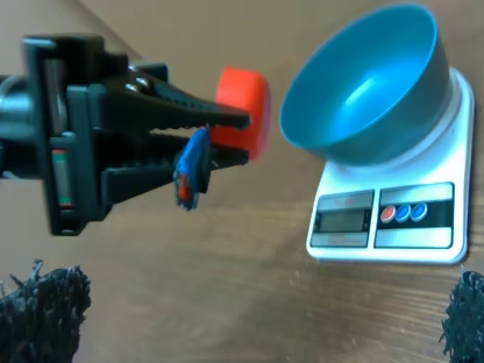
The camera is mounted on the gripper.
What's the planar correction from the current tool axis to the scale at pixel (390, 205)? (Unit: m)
right 0.101 m and down 0.108 m
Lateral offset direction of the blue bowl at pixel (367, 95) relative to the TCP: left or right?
right
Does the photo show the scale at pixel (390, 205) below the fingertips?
no
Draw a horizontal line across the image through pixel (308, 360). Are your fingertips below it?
no
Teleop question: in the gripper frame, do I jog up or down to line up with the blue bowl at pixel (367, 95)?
down
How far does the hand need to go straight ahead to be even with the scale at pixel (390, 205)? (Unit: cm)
approximately 21.0 cm
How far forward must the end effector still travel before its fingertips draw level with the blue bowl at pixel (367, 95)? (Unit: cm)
approximately 33.1 cm
